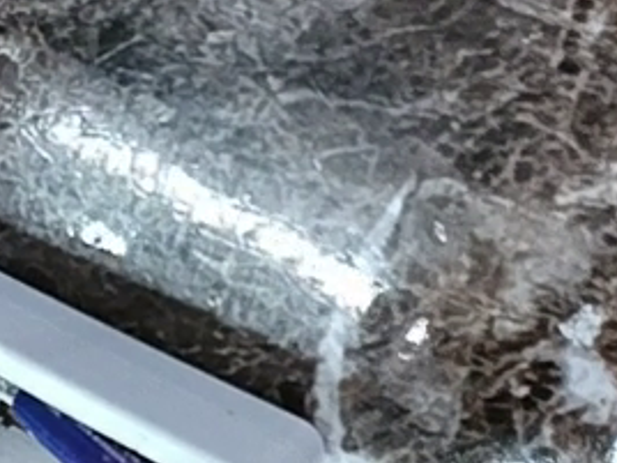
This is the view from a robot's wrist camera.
Prompt: Checking: how far is point column 318, row 328 from my camera right now? Roughly is fine.
Response: 12 cm.

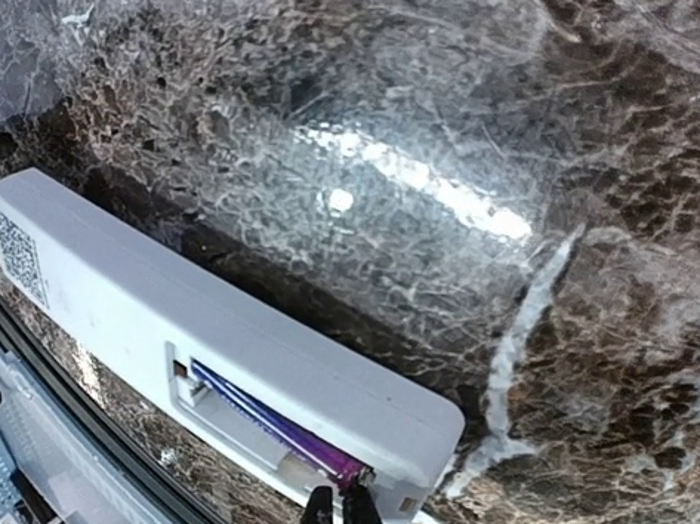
Prompt: Checking: how far is point column 489, row 6 from my camera right now? Roughly is fine.
Response: 6 cm.

